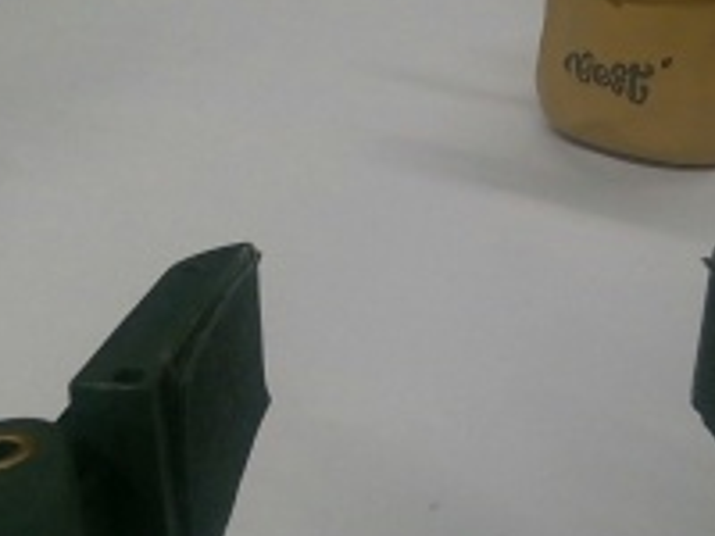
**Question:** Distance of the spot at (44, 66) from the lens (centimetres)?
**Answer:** Maybe 45.0 centimetres.

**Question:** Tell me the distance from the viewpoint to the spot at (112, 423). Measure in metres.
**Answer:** 0.072 metres, roughly.

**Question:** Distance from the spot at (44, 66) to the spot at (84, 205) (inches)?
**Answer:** Estimated: 6.9 inches.

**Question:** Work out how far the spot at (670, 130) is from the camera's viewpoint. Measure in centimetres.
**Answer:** It's roughly 23.9 centimetres from the lens.

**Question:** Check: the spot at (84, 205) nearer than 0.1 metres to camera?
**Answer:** No.

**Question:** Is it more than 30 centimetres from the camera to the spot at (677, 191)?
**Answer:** No.

